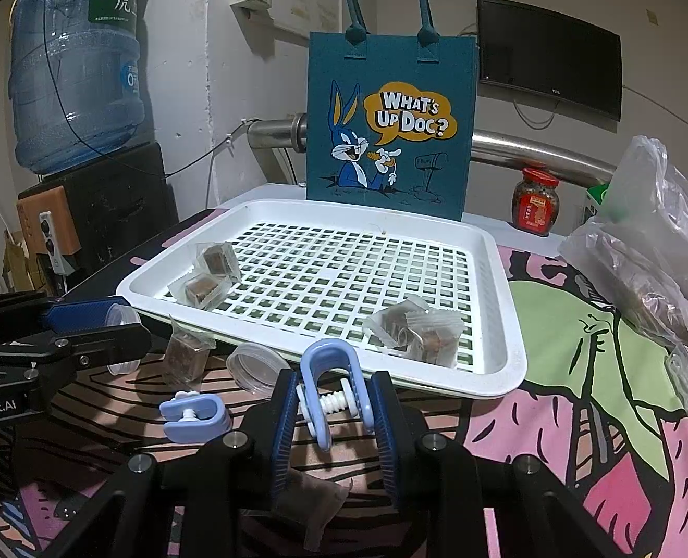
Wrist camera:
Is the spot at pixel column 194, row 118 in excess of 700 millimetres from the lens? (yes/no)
No.
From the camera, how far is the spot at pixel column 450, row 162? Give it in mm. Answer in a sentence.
The distance between the lens and the spot at pixel column 450, row 162 is 432 millimetres.
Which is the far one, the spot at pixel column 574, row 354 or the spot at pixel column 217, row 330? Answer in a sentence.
Comparing the spot at pixel column 217, row 330 and the spot at pixel column 574, row 354, the more distant object is the spot at pixel column 574, row 354.
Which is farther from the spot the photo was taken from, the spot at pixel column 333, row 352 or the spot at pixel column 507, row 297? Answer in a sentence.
Between the spot at pixel column 333, row 352 and the spot at pixel column 507, row 297, the greater distance from the camera belongs to the spot at pixel column 507, row 297.
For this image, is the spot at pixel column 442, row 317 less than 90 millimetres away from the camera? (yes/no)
No.
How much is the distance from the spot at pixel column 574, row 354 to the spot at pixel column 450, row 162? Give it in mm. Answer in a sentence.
The real-world distance between the spot at pixel column 574, row 354 and the spot at pixel column 450, row 162 is approximately 320 millimetres.
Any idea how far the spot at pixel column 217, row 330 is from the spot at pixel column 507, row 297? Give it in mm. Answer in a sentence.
The straight-line distance between the spot at pixel column 217, row 330 and the spot at pixel column 507, row 297 is 214 millimetres.
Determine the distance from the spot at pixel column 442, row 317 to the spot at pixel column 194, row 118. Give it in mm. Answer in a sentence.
The vector from the spot at pixel column 442, row 317 to the spot at pixel column 194, row 118 has a length of 552 millimetres.
